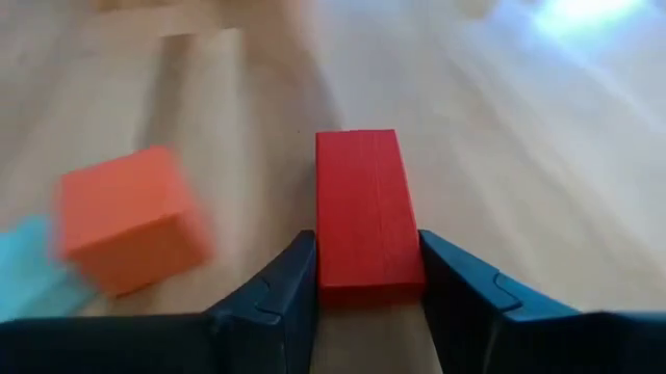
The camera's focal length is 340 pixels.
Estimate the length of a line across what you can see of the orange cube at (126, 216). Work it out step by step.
Real span ≈ 3.7 cm
Endpoints: (109, 161), (148, 285)
Apparent span = √((148 − 109)² + (285 − 161)²) = 130 px
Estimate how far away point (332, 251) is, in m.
0.093
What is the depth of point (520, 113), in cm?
14.2
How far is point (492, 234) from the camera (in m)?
0.108
